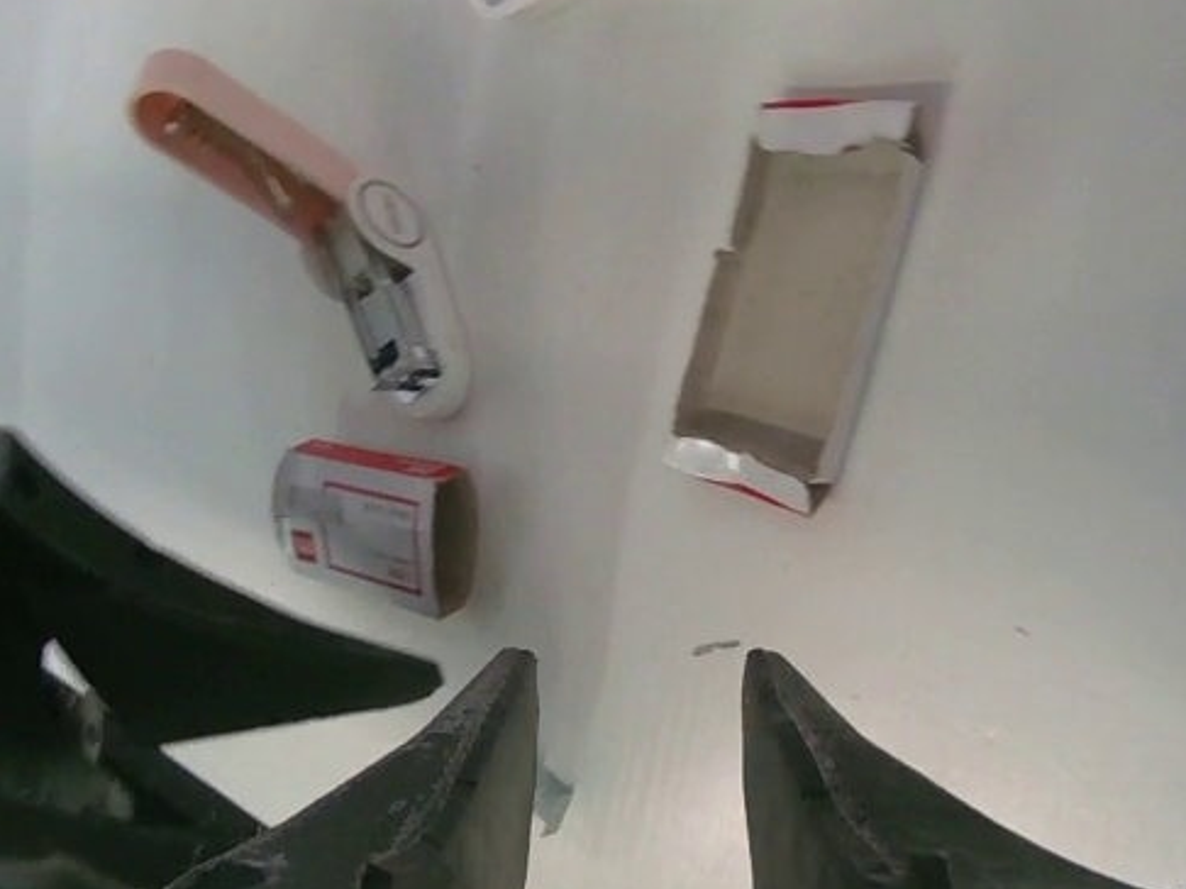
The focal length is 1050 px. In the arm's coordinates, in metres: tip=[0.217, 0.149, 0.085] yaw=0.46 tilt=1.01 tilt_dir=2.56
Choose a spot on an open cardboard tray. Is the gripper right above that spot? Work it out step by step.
Open cardboard tray: pixel (804, 291)
Where the gripper would land: (893, 609)
Gap right in the picture ≈ -0.021 m
Gap up in the picture ≈ 0.066 m
Picture right, in the arm's axes = (cos(yaw), sin(yaw)) = (cos(0.46), sin(0.46)) = (0.896, 0.444)
Picture up, in the arm's axes = (-sin(yaw), cos(yaw)) = (-0.444, 0.896)
Move = gap right × picture right + gap up × picture up = -0.021 × (0.896, 0.444) + 0.066 × (-0.444, 0.896) = (-0.048, 0.050) m
Goal = tip + move = (0.217, 0.149) + (-0.048, 0.050) = (0.169, 0.199) m
Length of the move = √((-0.048)² + 0.050²) = 0.069 m
Lined up (within 0.02 m)? 0.069 ≥ 0.02, so no
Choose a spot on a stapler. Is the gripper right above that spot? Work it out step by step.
Stapler: pixel (340, 243)
Where the gripper would land: (893, 609)
Gap right in the picture ≈ -0.151 m
Gap up in the picture ≈ 0.089 m
Picture right, in the arm's axes = (cos(yaw), sin(yaw)) = (cos(0.46), sin(0.46)) = (0.896, 0.444)
Picture up, in the arm's axes = (-sin(yaw), cos(yaw)) = (-0.444, 0.896)
Move = gap right × picture right + gap up × picture up = -0.151 × (0.896, 0.444) + 0.089 × (-0.444, 0.896) = (-0.175, 0.013) m
Goal = tip + move = (0.217, 0.149) + (-0.175, 0.013) = (0.042, 0.162) m
Length of the move = √((-0.175)² + 0.013²) = 0.175 m
Lined up (within 0.02 m)? 0.175 ≥ 0.02, so no
